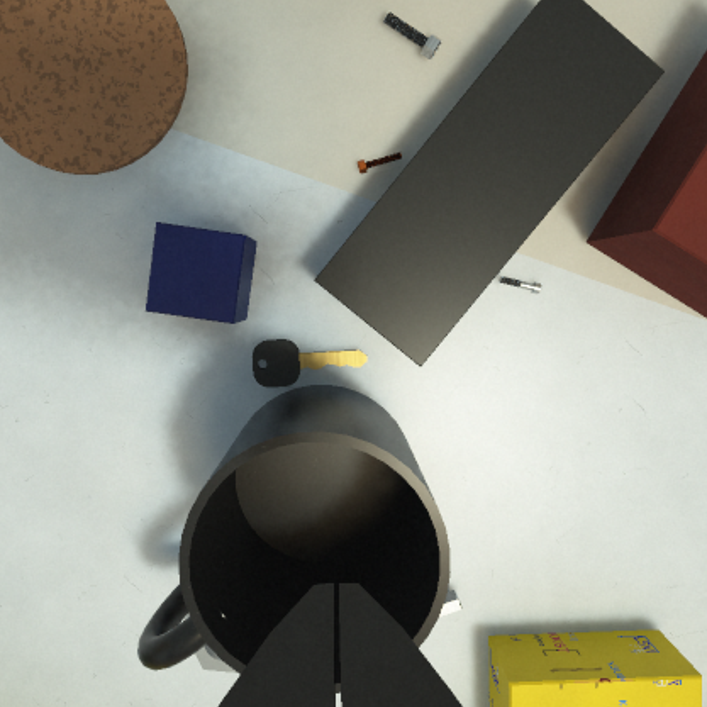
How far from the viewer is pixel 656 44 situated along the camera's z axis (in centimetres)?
24.3

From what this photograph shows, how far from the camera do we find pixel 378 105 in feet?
0.794

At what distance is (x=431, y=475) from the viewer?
259 millimetres

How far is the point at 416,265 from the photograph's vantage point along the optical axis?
221 mm

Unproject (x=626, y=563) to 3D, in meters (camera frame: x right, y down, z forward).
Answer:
(0.117, 0.090, 0.266)

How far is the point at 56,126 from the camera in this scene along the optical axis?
0.235m

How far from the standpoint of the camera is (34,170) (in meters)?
0.241

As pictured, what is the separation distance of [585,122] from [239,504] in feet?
0.656

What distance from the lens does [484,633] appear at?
0.877ft

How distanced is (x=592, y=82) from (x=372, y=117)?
0.272ft

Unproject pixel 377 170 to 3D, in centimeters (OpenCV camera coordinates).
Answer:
(1.0, -7.5, 24.5)

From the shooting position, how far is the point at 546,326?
254 mm
